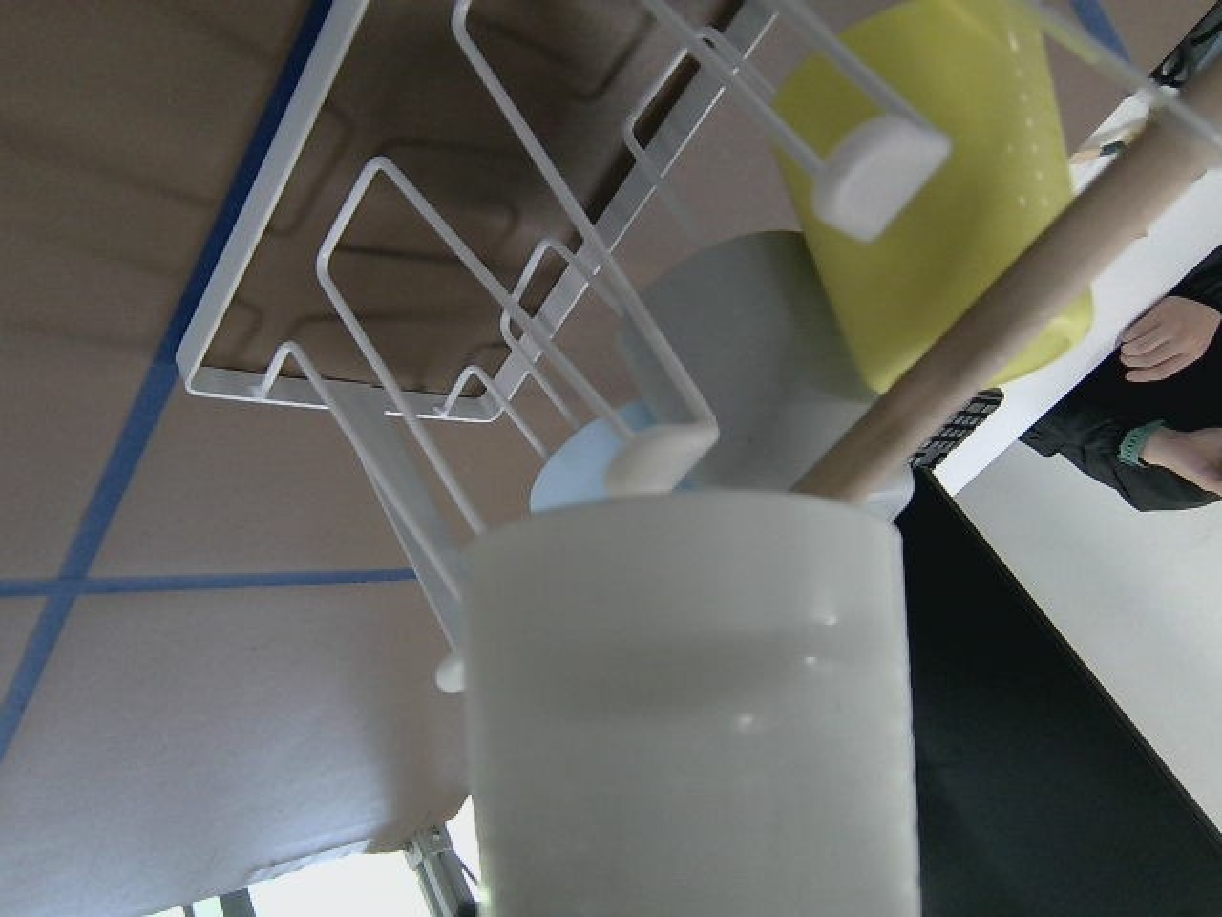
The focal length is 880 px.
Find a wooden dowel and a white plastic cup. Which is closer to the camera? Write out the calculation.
Wooden dowel: at (1169, 157), depth ≈ 15.4 cm
White plastic cup: at (690, 705), depth ≈ 9.2 cm
Depths: 9.2 < 15.4
Answer: white plastic cup
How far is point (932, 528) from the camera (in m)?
0.63
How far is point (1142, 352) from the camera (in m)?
1.04
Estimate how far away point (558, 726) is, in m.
0.10
